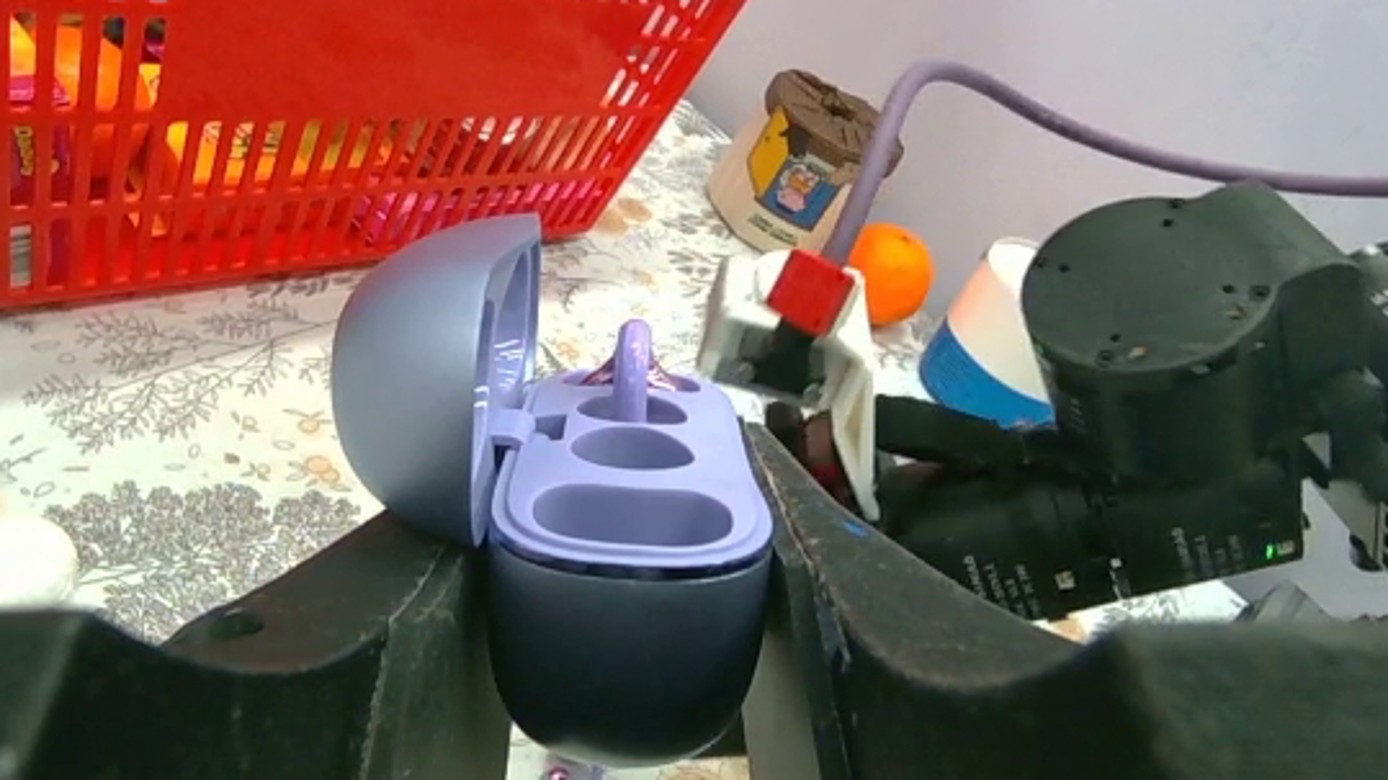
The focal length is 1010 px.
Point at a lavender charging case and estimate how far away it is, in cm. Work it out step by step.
Pixel: (611, 503)
Endpoints: (419, 242), (727, 726)
Size in pixels = sqrt((727 - 419)**2 + (726 - 242)**2) = 574 px
Actual size ~ 5.5 cm
Distance from the camera = focal length * actual size / size in pixels = 1010 * 5.5 / 574 = 9.7 cm
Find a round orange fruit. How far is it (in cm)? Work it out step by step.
Pixel: (892, 258)
Endpoints: (879, 226), (910, 316)
Size in pixels = sqrt((910 - 879)**2 + (316 - 226)**2) = 95 px
Actual size ~ 7.2 cm
Distance from the camera = focal length * actual size / size in pixels = 1010 * 7.2 / 95 = 76.5 cm
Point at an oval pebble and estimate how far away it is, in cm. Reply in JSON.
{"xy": [3, 562], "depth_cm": 33.7}
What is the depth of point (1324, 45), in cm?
66.3
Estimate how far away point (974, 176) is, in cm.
84.0
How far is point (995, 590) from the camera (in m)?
0.29
